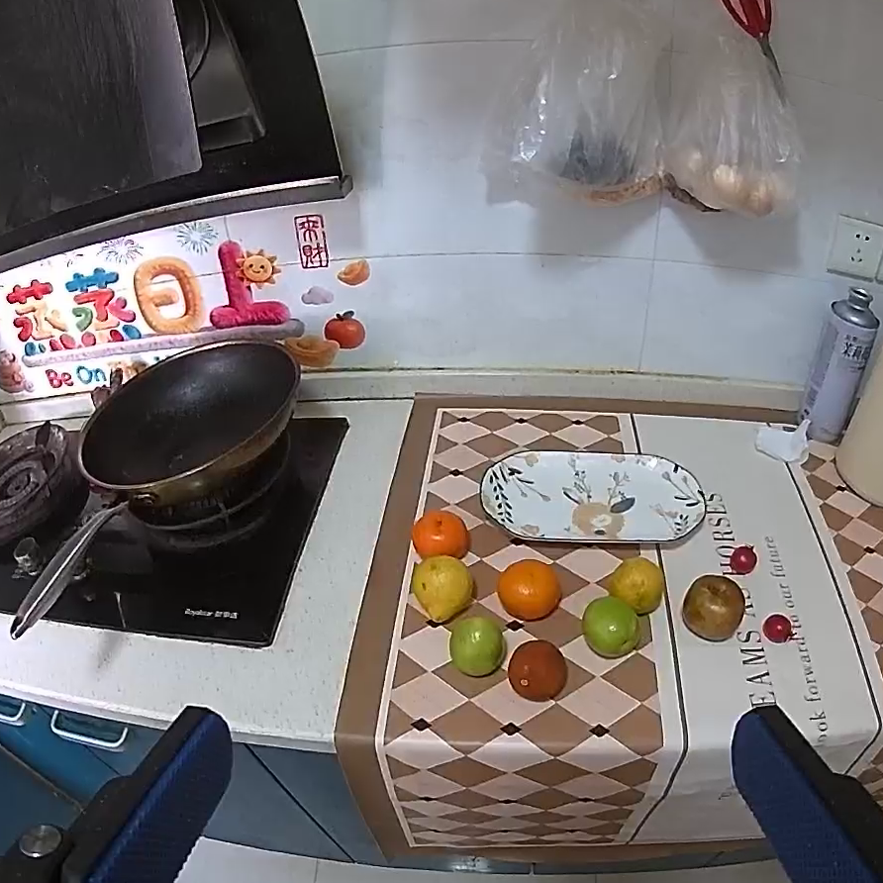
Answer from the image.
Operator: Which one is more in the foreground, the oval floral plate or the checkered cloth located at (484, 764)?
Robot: Out of the oval floral plate and the checkered cloth located at (484, 764), closest to the camera is the checkered cloth.
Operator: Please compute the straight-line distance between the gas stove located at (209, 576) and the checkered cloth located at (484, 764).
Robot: The segment joining the gas stove located at (209, 576) and the checkered cloth located at (484, 764) has a length of 39 centimetres.
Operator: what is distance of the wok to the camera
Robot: The wok lies at roughly 78 centimetres from the camera.
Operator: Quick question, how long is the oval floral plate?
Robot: Measured end to end, the oval floral plate is approximately 28 centimetres.
